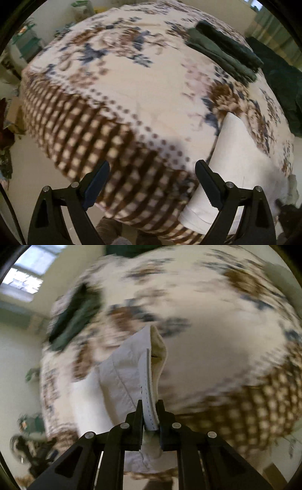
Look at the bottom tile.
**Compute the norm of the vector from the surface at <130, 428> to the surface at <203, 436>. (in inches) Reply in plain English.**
The distance of the surface at <130, 428> from the surface at <203, 436> is about 2.0 inches.

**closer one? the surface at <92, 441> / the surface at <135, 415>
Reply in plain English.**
Out of the surface at <92, 441> and the surface at <135, 415>, closest to the camera is the surface at <92, 441>.

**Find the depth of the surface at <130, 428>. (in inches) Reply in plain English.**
The depth of the surface at <130, 428> is 2.8 inches.

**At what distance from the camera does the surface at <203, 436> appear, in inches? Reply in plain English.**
The depth of the surface at <203, 436> is 2.5 inches.

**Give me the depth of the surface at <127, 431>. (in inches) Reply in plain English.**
In camera coordinates, the surface at <127, 431> has a depth of 2.7 inches.

